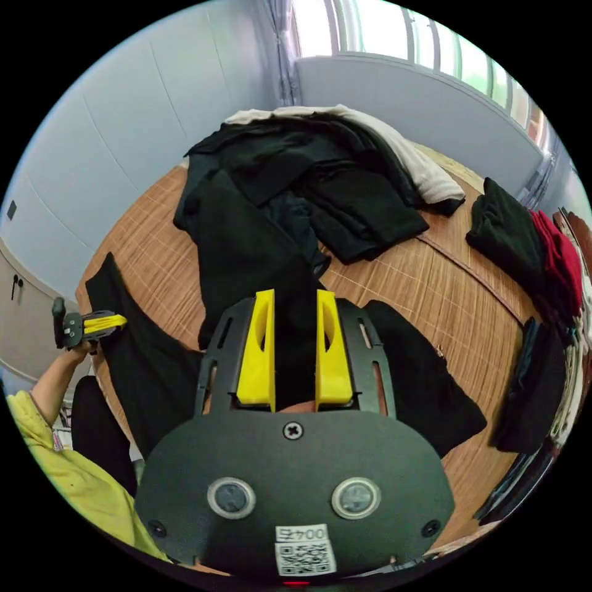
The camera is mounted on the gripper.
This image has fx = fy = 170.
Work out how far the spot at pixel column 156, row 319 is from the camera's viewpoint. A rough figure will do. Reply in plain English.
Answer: By my estimate, the spot at pixel column 156, row 319 is 0.28m from the camera.
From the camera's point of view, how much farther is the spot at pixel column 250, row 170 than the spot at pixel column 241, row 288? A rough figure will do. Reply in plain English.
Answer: The extra depth of the spot at pixel column 250, row 170 over the spot at pixel column 241, row 288 is 0.09m.
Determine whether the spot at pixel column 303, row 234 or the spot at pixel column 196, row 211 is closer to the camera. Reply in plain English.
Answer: Of the two, the spot at pixel column 303, row 234 and the spot at pixel column 196, row 211, the one nearest the camera is the spot at pixel column 303, row 234.
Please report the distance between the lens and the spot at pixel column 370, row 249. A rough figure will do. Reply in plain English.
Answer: From where the picture was taken, the spot at pixel column 370, row 249 is about 0.28m away.
